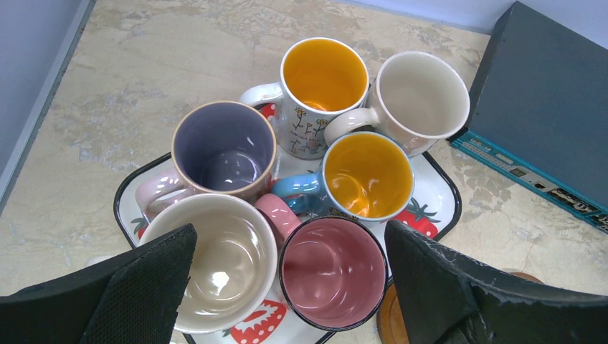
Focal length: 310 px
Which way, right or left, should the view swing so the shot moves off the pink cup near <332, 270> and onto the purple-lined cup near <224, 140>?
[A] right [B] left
B

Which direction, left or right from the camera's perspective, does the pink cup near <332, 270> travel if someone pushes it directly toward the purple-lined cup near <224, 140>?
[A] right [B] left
B

